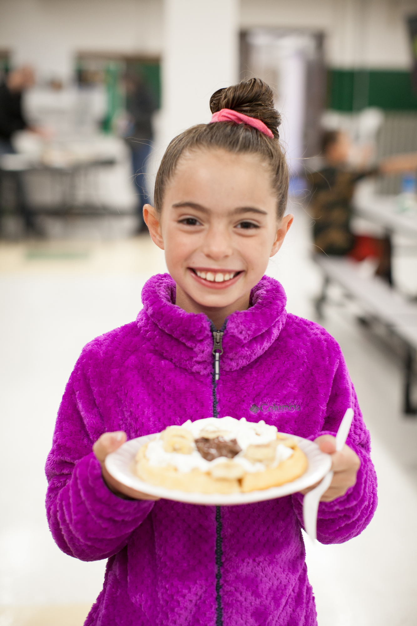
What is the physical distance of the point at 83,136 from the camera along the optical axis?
27.0 ft

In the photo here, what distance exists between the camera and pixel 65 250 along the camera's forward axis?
6.85 meters

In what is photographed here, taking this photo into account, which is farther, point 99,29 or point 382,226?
point 99,29

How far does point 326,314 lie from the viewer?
463 cm

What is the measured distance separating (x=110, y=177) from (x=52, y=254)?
2807 millimetres

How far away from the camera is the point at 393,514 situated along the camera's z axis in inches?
86.4

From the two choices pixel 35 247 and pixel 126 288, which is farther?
pixel 35 247

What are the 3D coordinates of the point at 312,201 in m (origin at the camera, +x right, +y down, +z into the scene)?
(0.81, -0.86, 4.73)

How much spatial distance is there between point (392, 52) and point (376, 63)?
33 centimetres

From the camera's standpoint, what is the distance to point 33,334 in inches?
160

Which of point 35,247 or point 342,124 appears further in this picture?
point 342,124

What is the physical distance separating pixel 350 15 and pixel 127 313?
346 inches

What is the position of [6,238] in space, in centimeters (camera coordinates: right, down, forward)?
(-244, -89, 737)

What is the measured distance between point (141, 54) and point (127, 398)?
35.2 ft

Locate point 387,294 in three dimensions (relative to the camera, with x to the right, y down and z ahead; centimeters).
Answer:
(103, -10, 350)

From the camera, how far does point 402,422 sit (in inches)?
115

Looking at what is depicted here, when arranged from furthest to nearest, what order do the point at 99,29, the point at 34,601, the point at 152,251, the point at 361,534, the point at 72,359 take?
the point at 99,29 > the point at 152,251 > the point at 72,359 > the point at 361,534 > the point at 34,601

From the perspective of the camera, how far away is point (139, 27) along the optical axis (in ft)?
34.3

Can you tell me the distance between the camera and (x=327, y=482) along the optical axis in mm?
703

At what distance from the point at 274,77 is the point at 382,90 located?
2.62m

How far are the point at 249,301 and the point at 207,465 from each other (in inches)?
15.9

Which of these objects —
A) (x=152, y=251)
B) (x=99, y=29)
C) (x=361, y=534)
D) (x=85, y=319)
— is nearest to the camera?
(x=361, y=534)

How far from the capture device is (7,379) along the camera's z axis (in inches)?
131
